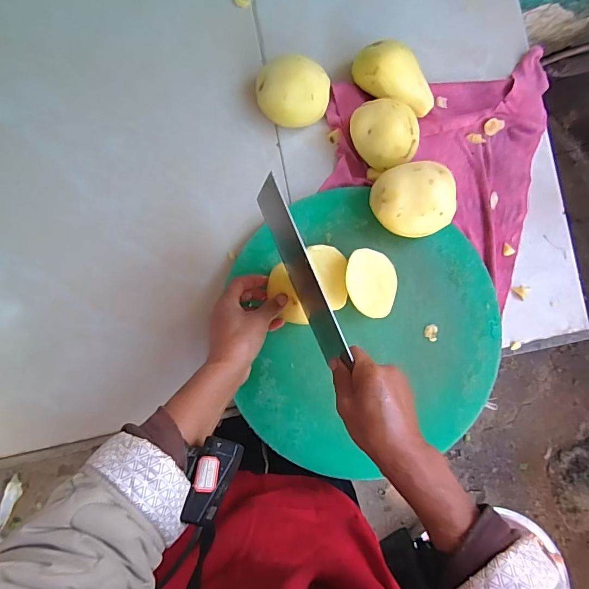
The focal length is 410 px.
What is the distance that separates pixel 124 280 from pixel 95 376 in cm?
14.2

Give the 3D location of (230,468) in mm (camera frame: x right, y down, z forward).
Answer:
(-56, 152, 353)

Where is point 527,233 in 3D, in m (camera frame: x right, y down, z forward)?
(0.375, -0.098, 0.654)

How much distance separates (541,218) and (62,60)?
0.767m

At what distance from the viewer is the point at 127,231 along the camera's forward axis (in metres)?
0.585

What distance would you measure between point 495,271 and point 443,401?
0.724 feet

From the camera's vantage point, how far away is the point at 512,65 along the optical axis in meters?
0.671

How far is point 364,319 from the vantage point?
1.919ft

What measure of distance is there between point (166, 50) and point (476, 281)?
57.1 centimetres

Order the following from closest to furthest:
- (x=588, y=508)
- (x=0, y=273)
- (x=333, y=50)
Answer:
(x=0, y=273)
(x=333, y=50)
(x=588, y=508)

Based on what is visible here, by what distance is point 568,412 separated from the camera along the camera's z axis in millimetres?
1368

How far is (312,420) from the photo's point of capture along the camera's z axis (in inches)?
22.37

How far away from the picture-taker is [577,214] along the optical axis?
1.636m

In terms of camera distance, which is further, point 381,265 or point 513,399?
point 513,399

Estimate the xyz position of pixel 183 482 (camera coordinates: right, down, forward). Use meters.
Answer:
(-0.091, 0.154, 0.332)

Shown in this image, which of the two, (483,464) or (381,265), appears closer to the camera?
(381,265)

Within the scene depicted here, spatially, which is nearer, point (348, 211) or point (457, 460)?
point (348, 211)

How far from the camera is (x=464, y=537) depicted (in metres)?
0.317

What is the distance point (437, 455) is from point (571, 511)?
1.334 metres

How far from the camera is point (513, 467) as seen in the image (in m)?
1.340

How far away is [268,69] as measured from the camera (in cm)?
56.5

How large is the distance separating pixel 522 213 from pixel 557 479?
1.105 m

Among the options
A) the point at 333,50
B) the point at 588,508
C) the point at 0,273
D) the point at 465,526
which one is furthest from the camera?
the point at 588,508
